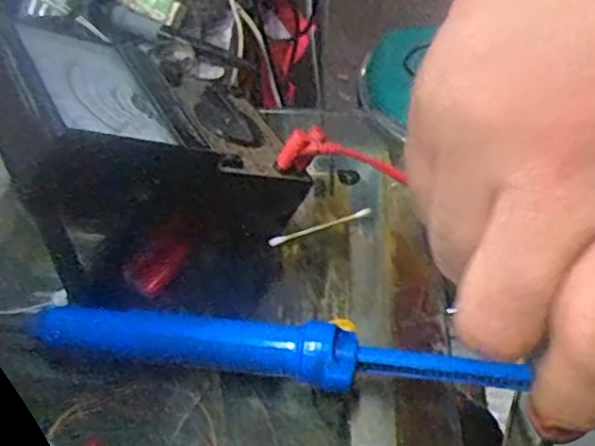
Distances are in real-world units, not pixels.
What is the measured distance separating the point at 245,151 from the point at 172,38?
0.919 feet

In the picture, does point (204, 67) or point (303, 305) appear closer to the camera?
point (303, 305)

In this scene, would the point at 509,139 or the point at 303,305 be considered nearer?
the point at 509,139

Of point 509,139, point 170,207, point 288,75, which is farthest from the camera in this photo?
point 288,75

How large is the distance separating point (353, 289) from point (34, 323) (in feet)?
0.599

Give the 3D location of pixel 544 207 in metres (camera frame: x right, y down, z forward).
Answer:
(0.058, -0.004, 0.156)

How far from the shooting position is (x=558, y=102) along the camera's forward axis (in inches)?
6.09

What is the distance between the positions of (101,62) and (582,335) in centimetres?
33.0

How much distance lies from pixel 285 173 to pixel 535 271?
0.266m

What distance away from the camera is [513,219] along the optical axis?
6.40 inches

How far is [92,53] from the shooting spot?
0.403 m

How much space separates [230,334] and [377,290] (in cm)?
10.1

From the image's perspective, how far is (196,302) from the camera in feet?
1.345

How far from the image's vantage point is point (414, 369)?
34.9 centimetres

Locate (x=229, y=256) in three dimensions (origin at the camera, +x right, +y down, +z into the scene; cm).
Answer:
(-4.2, 2.0, 42.2)

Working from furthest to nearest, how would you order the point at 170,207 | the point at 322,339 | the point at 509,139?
the point at 170,207
the point at 322,339
the point at 509,139

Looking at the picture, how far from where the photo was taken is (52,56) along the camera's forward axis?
37.6cm

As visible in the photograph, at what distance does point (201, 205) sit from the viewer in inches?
16.00

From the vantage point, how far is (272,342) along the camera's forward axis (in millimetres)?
356

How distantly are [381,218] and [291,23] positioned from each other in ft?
2.104

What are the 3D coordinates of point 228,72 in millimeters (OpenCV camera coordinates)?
(-64, -142, 647)

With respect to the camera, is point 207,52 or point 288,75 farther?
point 288,75

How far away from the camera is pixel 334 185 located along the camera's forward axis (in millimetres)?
480
